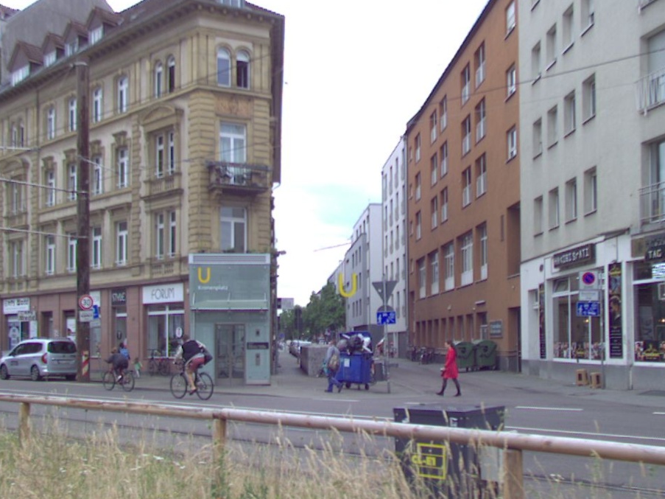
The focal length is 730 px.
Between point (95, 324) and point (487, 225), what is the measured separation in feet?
62.9

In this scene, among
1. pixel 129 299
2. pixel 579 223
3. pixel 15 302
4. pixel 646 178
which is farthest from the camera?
pixel 15 302

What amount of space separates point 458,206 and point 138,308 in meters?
19.1

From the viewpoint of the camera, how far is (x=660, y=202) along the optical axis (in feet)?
67.6

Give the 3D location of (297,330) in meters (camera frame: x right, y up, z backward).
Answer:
(-2.35, -5.36, -49.59)

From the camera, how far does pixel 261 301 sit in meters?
25.5

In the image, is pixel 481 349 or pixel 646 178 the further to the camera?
pixel 481 349

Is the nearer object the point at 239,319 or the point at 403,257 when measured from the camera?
the point at 239,319

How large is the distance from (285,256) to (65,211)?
13.2 m

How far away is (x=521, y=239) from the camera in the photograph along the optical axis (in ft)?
102

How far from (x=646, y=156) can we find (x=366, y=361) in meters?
10.4

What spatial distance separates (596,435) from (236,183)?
77.1ft

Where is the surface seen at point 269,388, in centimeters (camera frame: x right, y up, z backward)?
(-215, -463, -2478)

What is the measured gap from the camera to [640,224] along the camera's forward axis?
21.3 metres

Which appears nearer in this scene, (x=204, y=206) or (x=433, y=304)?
(x=204, y=206)

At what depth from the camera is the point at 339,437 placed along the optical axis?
11088 mm

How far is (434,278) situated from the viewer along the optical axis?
50330mm

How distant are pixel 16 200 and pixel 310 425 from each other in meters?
34.3

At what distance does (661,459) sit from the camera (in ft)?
29.0

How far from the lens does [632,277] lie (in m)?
21.9

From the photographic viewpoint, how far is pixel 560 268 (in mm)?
26496

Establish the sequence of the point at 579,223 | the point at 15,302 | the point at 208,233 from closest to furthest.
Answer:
the point at 579,223, the point at 208,233, the point at 15,302

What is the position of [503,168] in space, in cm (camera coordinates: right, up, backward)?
(782, 356, -3439)
